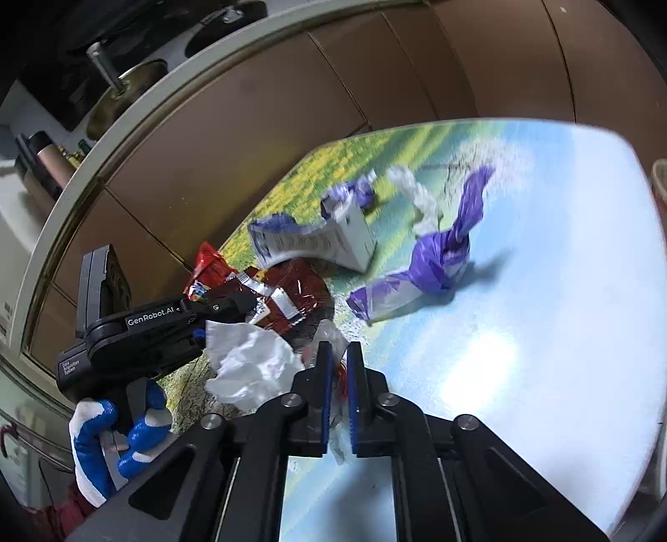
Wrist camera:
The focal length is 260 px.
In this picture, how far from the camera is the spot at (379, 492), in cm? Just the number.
10.1
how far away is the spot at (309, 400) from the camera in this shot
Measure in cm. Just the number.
8.3
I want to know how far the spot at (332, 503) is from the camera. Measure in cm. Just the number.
10.7
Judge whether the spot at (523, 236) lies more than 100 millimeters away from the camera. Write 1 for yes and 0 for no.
1
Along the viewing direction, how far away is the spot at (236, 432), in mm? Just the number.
67
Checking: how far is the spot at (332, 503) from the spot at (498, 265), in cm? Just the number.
17.9
